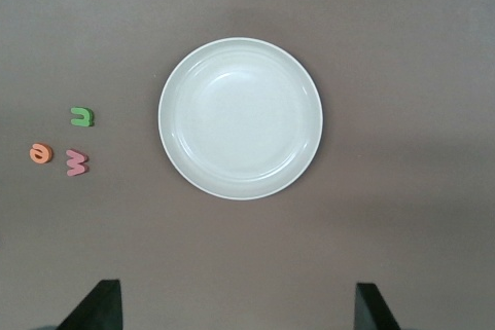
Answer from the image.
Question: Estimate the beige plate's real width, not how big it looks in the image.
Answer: ~20.0 cm.

